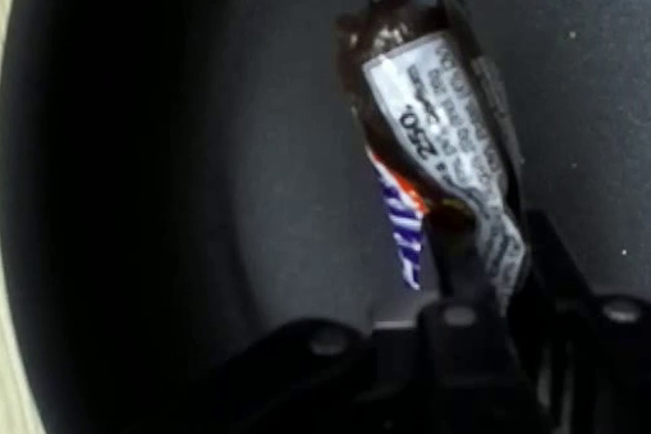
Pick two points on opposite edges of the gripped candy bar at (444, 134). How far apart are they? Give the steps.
Real size ≈ 2.5 cm
Edges: (370, 158), (508, 114)
Size in pixels = √((508 − 370)² + (158 − 114)²) = 145 px
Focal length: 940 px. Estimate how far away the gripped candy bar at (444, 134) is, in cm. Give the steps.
Distance = focal length × real size / size in pixels = 940 × 2.5 / 145 = 16.2 cm
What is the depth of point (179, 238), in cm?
23.6
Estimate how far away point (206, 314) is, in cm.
23.6
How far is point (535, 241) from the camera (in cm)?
15.5
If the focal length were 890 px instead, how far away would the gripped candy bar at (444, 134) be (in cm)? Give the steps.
Distance = focal length × real size / size in pixels = 890 × 2.5 / 145 = 15.3 cm
